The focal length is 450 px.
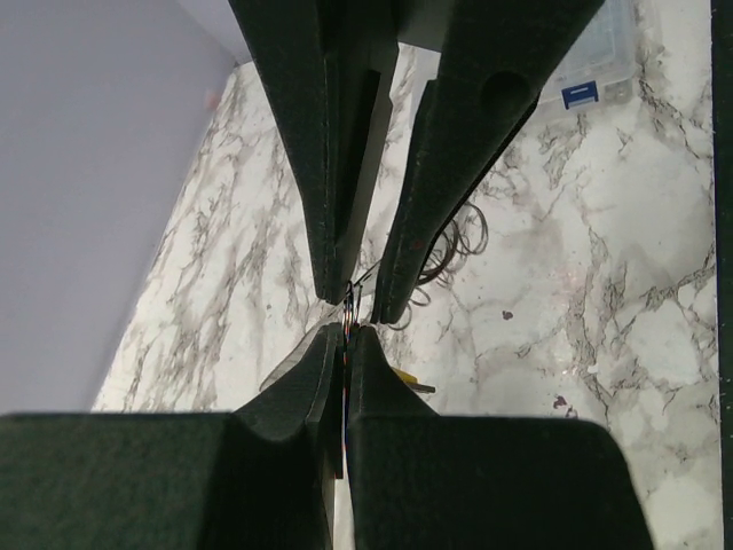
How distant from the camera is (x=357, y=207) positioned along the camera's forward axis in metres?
0.128

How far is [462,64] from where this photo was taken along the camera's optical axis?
70 mm

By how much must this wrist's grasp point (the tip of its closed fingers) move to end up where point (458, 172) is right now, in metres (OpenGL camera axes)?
(0.024, 0.040, 0.061)

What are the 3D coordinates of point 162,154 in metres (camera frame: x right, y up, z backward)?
(-0.340, 0.206, -0.728)

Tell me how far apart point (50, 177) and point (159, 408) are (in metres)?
0.343

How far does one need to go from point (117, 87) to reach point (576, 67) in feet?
2.073

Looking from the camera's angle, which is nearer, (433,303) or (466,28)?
(466,28)

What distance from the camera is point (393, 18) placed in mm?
115

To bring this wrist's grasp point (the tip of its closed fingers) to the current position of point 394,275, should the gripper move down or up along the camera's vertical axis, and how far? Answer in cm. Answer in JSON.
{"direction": "up", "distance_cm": 2.0}

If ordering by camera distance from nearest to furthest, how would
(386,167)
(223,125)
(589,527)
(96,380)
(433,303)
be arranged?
1. (589,527)
2. (433,303)
3. (386,167)
4. (96,380)
5. (223,125)

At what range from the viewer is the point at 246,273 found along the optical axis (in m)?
0.568

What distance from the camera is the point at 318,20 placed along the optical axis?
0.235 feet

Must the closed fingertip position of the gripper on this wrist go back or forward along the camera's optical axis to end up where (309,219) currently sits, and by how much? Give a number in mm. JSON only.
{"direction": "back", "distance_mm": 39}

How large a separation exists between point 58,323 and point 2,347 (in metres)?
0.067

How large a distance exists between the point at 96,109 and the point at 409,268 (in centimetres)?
70.9

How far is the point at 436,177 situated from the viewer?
90 mm

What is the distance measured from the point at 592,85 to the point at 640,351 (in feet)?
0.717

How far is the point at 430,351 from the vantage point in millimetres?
394

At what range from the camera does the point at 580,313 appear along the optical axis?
1.119ft

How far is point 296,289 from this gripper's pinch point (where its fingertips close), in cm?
36.9

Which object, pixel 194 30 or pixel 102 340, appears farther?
pixel 194 30

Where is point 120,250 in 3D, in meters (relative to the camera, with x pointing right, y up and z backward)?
(-0.377, 0.046, -0.673)

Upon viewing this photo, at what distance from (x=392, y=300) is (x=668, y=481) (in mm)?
262

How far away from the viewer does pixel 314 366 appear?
104 mm

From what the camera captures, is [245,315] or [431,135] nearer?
[431,135]

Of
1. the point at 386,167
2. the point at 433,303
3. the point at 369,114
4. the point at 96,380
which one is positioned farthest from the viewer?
the point at 96,380

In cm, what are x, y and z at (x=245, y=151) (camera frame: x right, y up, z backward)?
(-19.1, 19.7, -68.7)
